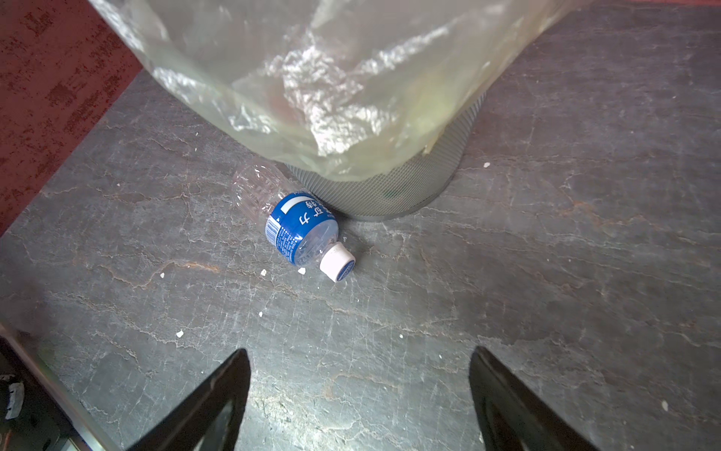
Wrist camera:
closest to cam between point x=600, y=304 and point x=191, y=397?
Going with point x=191, y=397.
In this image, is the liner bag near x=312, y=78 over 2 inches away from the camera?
Yes
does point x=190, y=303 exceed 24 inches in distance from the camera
No
